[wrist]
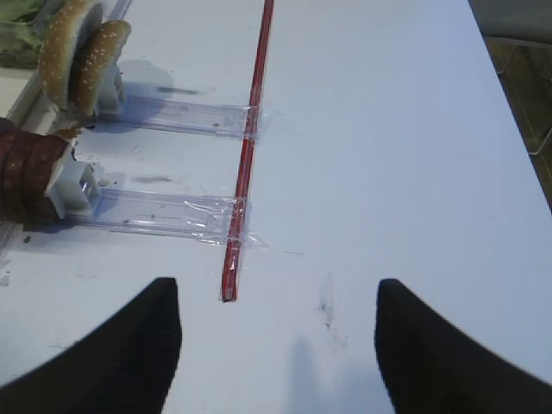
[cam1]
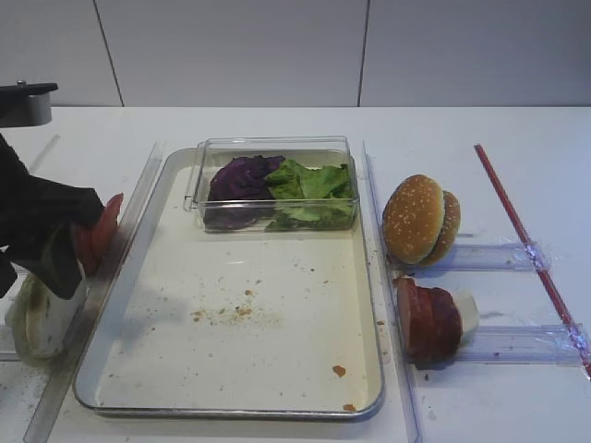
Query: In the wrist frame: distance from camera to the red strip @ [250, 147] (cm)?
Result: ~36.2 cm
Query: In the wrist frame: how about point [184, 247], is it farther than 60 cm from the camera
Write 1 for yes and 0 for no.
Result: 0
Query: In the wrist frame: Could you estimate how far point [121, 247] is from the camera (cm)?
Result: ~29.5 cm
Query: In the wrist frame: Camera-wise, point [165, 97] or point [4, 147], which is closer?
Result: point [4, 147]
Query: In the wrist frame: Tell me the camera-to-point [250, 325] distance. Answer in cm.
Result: ~27.3 cm
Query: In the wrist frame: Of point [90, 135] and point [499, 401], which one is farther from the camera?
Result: point [90, 135]
